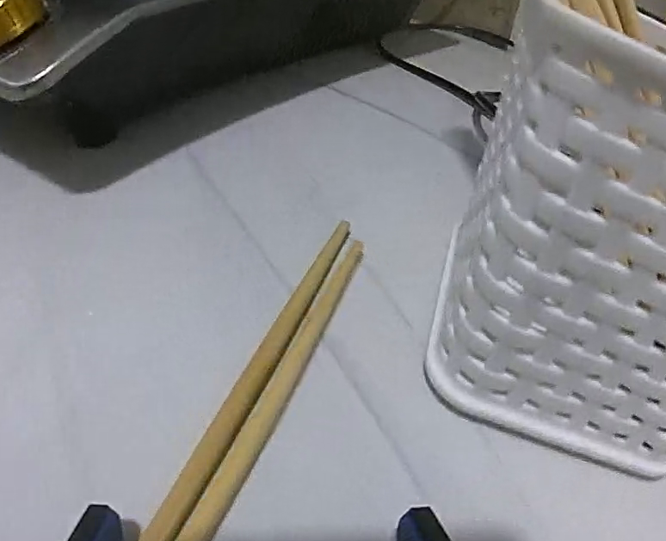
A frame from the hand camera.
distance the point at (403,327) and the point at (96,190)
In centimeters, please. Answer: 14.7 cm.
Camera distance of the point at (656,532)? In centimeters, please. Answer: 13.2 cm.
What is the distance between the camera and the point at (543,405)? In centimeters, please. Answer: 14.2 cm.
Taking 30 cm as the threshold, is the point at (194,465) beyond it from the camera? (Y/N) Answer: N.
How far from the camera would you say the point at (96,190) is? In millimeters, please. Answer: 221 mm.
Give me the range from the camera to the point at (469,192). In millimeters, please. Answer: 256 mm.
